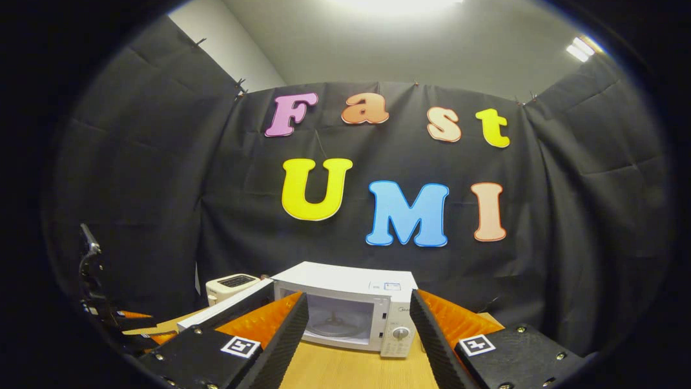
[INFO] measured depth of the point at (391, 150): 927 mm
[INFO] measured depth of the point at (374, 260): 808 mm
[INFO] measured depth of the point at (237, 260): 868 mm
